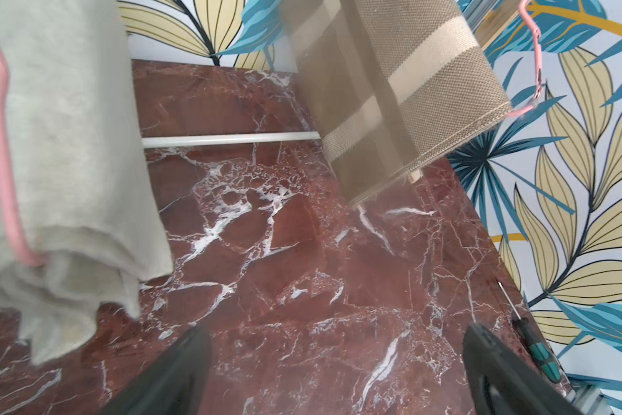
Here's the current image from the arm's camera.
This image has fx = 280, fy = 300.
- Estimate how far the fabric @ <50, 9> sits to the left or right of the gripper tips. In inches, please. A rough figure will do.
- It's 6 inches to the left.
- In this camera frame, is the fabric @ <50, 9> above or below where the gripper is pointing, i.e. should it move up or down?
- Up, in the camera frame.
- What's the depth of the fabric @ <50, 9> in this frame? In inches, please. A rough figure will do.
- That's 6 inches.
